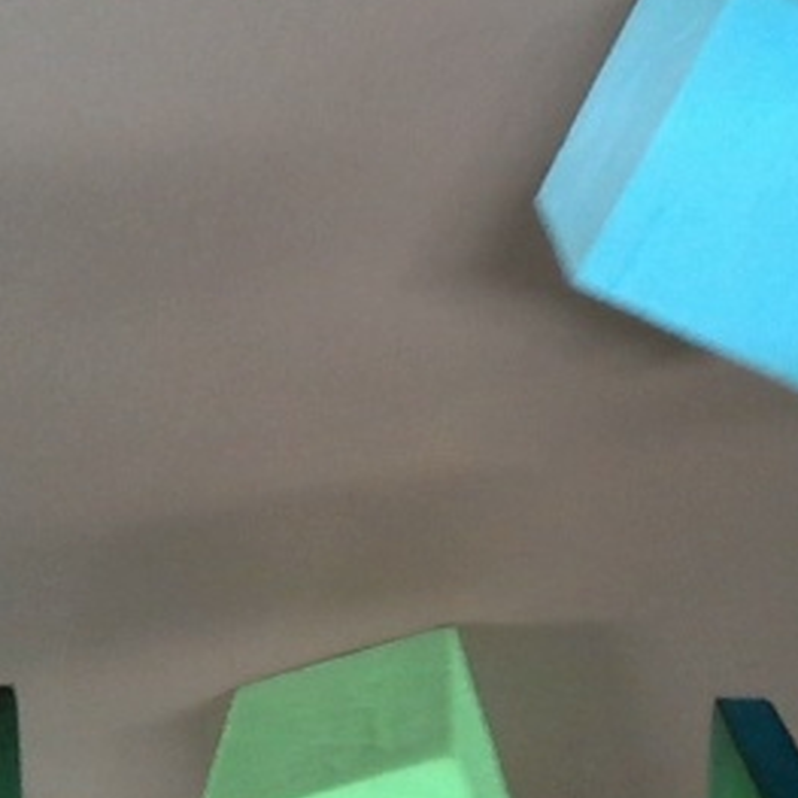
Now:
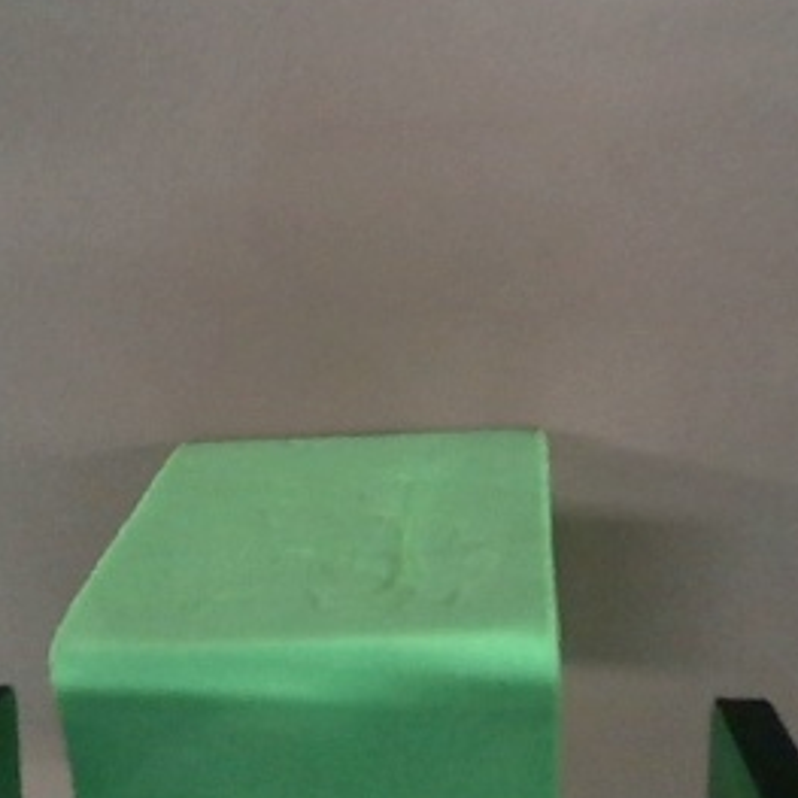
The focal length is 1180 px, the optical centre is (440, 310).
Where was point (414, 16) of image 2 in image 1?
[310, 424]
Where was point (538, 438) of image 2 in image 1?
[450, 633]
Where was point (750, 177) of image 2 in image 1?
[522, 458]
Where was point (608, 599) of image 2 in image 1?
[525, 713]
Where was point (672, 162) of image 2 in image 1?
[476, 461]
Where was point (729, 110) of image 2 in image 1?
[498, 428]
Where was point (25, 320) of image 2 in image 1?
[131, 639]
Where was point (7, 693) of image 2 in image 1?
on the gripper
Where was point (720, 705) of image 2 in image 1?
on the gripper
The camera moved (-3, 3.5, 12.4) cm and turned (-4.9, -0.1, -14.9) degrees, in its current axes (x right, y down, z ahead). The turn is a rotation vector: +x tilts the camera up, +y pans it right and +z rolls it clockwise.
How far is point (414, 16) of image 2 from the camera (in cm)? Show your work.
Same point in image 1: (310, 424)
Lens distortion: small
Corrected for the turn = (310, 424) rotated by (4.9, 0.1, 14.9) degrees = (301, 287)
Parallax in y = 287 − 16 = 271 px
Pixels from centre = 287 − 310 = -23 px
Depth = (focal length × move down − pixels from centre × move ahead) ÷ parallax = (1180 × 3.5 − (-23) × 12.4) ÷ 271 = (4130 − (-285.2)) ÷ 271 = 4415.2 ÷ 271 = 16.3 cm
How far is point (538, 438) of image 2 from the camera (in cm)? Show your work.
Same point in image 1: (450, 633)
Lens distortion: small
Corrected for the turn = (450, 633) rotated by (4.9, 0.1, 14.9) degrees = (383, 520)
Parallax in x = 383 − 538 = -155 px
Pixels from centre = 383 − 440 = -57 px
Depth = (focal length × move right − pixels from centre × move ahead) ÷ parallax = (1180 × (-3) − (-57) × 12.4) ÷ (-155) = (-3540 − (-706.8)) ÷ (-155) = -2833.2 ÷ (-155) = 18.3 cm
